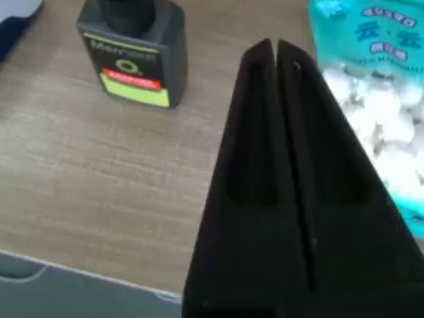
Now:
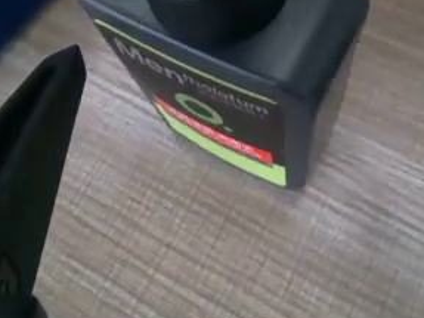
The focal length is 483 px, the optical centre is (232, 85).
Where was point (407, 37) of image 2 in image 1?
[216, 30]
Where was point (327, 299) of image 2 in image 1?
[196, 152]
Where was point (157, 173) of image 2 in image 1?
[103, 116]
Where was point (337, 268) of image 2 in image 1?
[200, 139]
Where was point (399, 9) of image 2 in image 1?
[211, 17]
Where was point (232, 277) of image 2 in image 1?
[152, 153]
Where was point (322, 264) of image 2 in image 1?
[193, 138]
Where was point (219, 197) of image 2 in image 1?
[138, 120]
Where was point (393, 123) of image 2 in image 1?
[215, 71]
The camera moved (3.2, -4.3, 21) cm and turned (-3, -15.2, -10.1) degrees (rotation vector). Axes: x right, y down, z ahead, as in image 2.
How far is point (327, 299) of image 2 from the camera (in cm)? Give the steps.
Match in image 1: (196, 152)
Lens distortion: small
Corrected for the turn = (196, 152) rotated by (3, 15.2, 10.1) degrees = (315, 131)
Disparity in y = 131 - 299 = -168 px
Pixels from centre = 131 - 85 = 46 px
Depth = (focal length · move down - pixels from centre · move ahead) / disparity = (483 · (-4.3) - 46 · 21) / (-168) = (-2076.9 - 966) / (-168) = -3042.9 / (-168) = 18.1 cm
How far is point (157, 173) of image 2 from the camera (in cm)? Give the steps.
Match in image 1: (103, 116)
Lens distortion: small
Corrected for the turn = (103, 116) rotated by (3, 15.2, 10.1) degrees = (232, 79)
Disparity in y = 79 - 173 = -94 px
Pixels from centre = 79 - 85 = -6 px
Depth = (focal length · move down - pixels from centre · move ahead) / disparity = (483 · (-4.3) - (-6) · 21) / (-94) = (-2076.9 - (-126)) / (-94) = -1950.9 / (-94) = 20.8 cm
